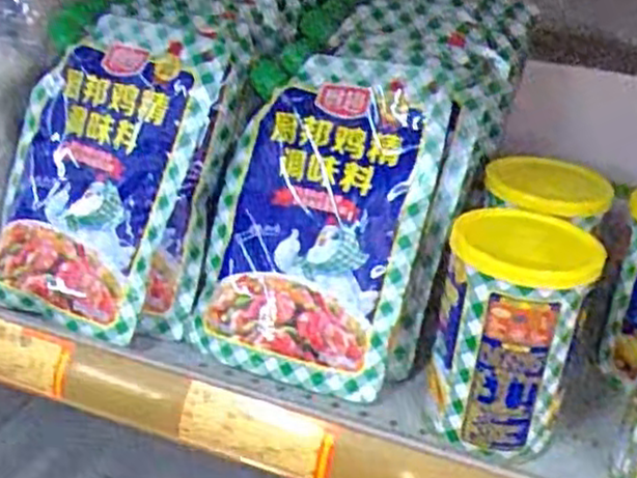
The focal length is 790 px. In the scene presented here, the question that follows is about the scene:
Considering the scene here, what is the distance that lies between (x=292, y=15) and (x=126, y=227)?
0.176 metres

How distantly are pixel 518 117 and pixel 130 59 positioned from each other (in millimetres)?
242

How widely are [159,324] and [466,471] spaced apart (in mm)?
202

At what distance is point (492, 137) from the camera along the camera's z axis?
491 millimetres

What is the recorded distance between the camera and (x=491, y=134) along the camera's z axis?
0.490m

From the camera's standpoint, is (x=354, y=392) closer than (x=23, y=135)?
Yes

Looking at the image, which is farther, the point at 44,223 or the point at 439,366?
the point at 44,223

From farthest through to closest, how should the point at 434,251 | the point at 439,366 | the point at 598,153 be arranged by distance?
the point at 598,153 > the point at 434,251 > the point at 439,366

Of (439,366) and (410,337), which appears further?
(410,337)

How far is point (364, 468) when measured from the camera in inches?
16.34

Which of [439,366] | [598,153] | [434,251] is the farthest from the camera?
[598,153]

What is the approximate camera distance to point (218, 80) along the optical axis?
1.526 feet

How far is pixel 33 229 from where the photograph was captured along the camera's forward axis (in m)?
0.483

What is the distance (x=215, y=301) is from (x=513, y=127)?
8.50 inches

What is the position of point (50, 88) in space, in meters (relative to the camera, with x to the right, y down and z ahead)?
(-0.166, -0.093, 0.492)

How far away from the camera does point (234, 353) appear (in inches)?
18.45

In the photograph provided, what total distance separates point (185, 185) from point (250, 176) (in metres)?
0.040

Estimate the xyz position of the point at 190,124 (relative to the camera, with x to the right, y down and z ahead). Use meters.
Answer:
(-0.075, -0.067, 0.464)

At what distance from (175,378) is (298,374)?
0.069m

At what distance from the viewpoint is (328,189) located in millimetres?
457

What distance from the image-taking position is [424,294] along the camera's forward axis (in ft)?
1.544

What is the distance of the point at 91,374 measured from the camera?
464mm

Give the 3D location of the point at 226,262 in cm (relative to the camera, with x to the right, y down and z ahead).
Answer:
(-5.6, 1.5, 48.9)
